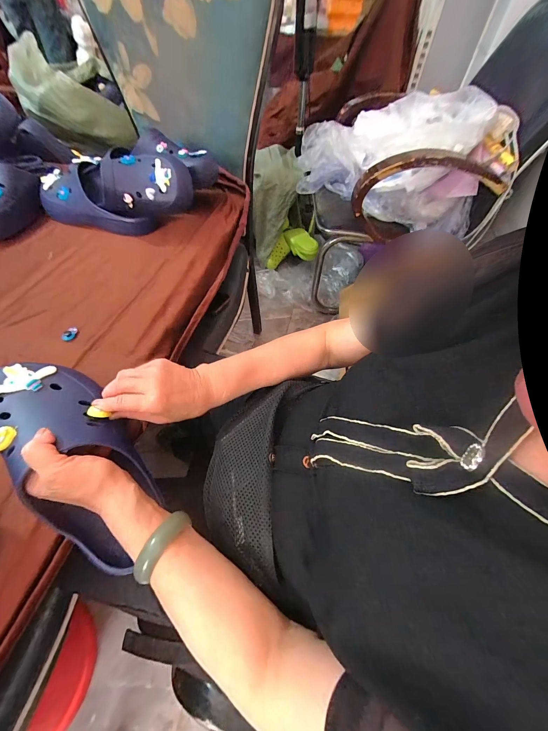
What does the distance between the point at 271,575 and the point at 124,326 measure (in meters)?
0.412

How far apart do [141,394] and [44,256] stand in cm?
47.2

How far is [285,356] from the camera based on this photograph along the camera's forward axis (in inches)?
15.72

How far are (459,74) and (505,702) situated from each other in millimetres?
2502

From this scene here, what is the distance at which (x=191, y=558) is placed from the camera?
264mm

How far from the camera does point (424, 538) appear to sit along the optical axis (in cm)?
16.9

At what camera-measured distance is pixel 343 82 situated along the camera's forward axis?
58.53 inches

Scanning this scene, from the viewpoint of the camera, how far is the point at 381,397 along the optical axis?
0.243 metres

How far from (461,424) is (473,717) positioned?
0.143m

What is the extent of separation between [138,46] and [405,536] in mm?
983

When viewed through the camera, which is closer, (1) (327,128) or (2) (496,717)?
(2) (496,717)

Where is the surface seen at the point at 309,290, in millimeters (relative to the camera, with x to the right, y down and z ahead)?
(174, -372, 1380)

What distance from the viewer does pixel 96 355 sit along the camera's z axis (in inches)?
16.83

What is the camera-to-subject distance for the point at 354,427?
0.238 m

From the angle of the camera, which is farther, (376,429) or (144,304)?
(144,304)

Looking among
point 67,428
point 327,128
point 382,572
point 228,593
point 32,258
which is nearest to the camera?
point 382,572

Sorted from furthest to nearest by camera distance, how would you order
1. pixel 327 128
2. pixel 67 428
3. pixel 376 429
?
pixel 327 128
pixel 67 428
pixel 376 429

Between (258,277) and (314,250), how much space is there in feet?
1.026

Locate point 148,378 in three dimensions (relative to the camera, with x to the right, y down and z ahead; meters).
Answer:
(-0.141, 0.015, 0.314)

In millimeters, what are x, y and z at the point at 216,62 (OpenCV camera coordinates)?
(-136, -713, 658)

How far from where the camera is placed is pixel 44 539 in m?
0.313

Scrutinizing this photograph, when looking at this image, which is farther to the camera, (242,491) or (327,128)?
(327,128)

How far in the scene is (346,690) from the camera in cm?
17.2
